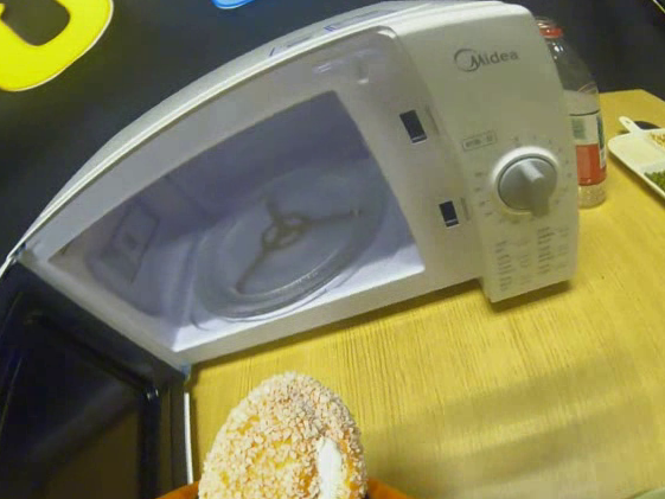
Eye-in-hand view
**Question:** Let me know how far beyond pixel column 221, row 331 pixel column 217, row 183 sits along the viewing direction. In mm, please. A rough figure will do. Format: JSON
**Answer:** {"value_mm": 113}

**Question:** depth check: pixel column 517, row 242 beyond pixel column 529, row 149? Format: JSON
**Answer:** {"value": true}

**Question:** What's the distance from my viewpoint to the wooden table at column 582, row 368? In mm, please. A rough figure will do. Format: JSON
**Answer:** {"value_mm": 226}

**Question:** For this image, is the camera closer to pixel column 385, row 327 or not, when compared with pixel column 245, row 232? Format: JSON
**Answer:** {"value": true}

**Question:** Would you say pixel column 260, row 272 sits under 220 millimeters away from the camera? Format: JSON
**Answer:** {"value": false}

